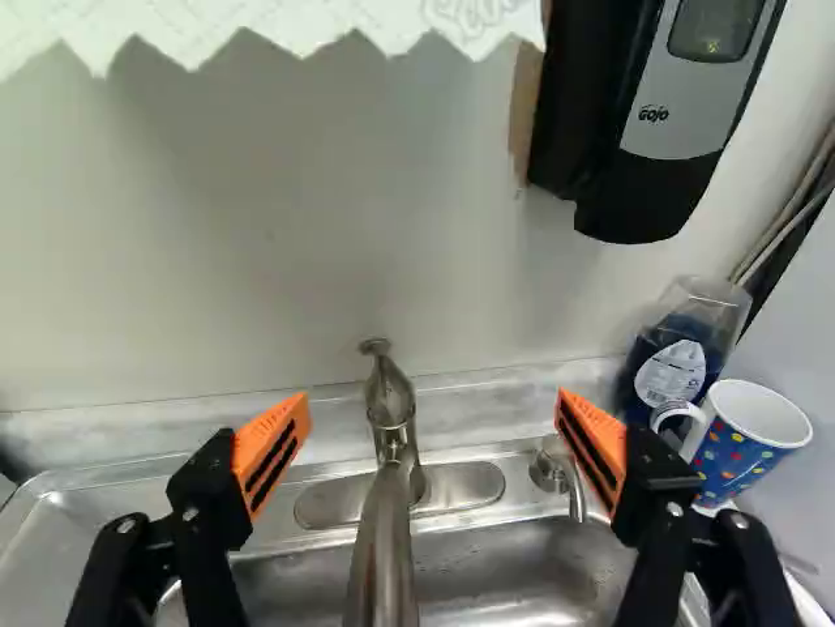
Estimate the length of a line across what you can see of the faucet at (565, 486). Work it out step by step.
Actual size ≈ 8.6 cm
Opposite edges: (539, 451), (586, 512)
Apparent size = √((586 - 539)² + (512 - 451)²) = 77 px
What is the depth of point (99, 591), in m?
0.08
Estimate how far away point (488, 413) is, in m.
0.45
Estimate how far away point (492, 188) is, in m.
0.30
